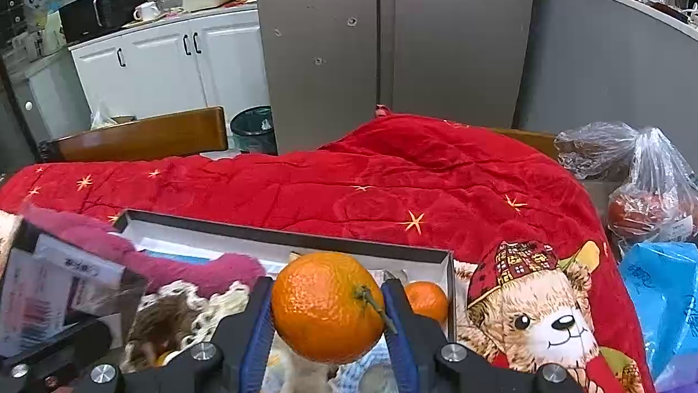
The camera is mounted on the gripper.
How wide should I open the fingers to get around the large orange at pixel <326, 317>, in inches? 1.4
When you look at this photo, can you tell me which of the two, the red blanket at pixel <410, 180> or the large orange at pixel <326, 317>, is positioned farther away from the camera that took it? red blanket
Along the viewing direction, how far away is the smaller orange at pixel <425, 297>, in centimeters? 21.8
